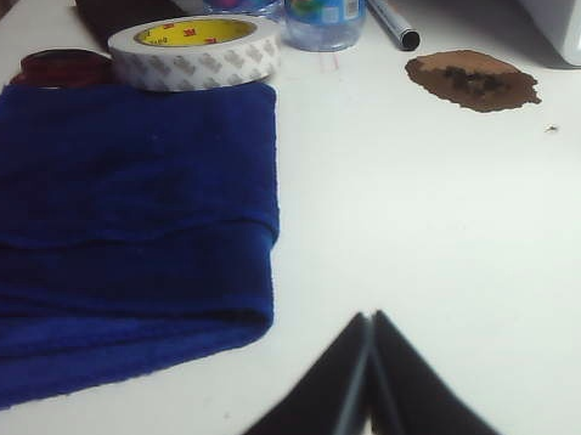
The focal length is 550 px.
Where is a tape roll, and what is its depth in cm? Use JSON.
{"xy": [186, 54], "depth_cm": 35.0}
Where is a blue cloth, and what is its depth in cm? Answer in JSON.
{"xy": [124, 202], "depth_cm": 27.8}
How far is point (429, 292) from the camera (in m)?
0.269
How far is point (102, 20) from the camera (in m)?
0.471
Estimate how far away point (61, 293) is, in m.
0.241
